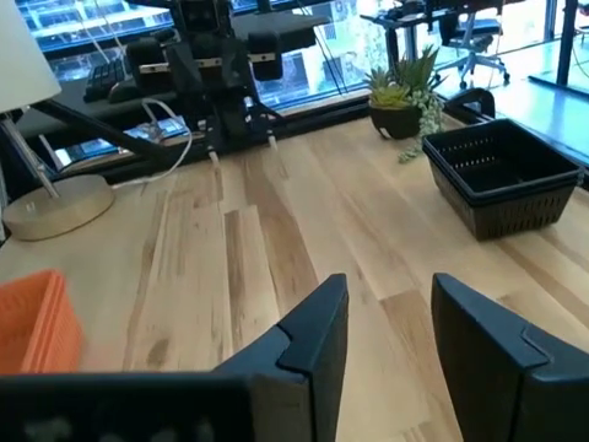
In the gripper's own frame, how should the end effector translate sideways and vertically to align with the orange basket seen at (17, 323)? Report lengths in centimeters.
31.7cm to the left / 15.7cm down.

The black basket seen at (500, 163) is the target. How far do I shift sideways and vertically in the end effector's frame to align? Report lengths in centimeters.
17.6cm to the right / 5.3cm down.

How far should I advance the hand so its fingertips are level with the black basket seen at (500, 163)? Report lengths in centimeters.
Roughly 40.8cm.

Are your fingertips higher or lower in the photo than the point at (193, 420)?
Higher.

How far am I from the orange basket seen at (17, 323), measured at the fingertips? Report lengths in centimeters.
Roughly 41.0cm.

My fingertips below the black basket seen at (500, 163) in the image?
Yes.

